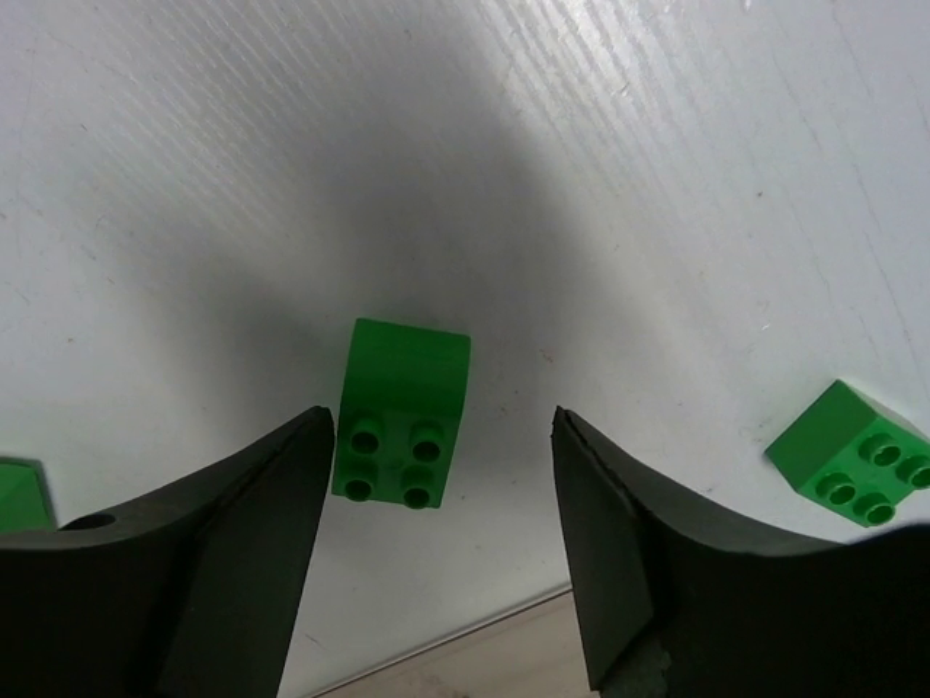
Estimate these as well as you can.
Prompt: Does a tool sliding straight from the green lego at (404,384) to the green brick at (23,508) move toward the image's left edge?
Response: yes

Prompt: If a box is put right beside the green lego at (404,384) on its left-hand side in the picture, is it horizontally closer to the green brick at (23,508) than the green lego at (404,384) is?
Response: yes

